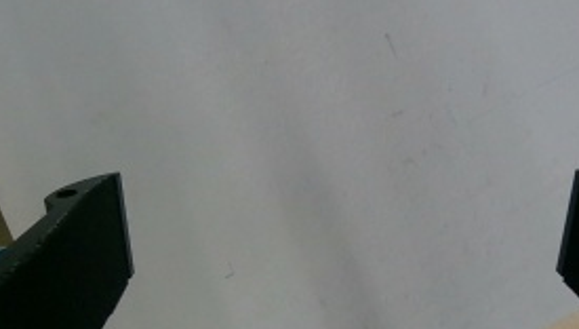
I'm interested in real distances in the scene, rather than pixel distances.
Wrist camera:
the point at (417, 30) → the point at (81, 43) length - 0.19 m
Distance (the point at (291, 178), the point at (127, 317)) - 0.12 m
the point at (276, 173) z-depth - 0.26 m
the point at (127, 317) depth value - 0.25 m
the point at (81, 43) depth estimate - 0.26 m
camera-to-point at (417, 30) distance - 0.26 m
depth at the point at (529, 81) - 0.26 m
